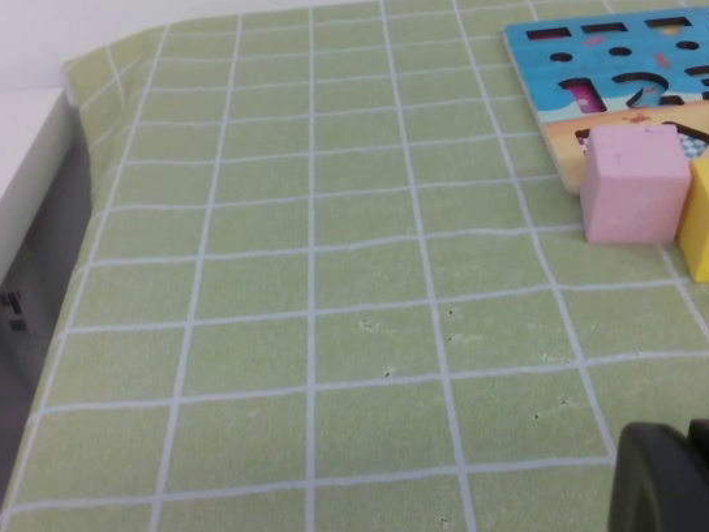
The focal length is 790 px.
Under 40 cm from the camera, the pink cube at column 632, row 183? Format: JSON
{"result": true}
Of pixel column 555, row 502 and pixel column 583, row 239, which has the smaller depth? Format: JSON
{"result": "pixel column 555, row 502"}
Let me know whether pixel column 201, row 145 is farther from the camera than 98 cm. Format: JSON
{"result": false}
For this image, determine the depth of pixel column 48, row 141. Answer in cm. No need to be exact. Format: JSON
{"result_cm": 56}
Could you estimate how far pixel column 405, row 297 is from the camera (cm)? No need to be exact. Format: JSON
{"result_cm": 33}
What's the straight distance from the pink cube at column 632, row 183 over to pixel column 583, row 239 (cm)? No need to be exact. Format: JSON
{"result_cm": 4}
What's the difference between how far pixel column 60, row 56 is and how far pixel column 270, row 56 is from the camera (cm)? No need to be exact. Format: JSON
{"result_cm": 8}
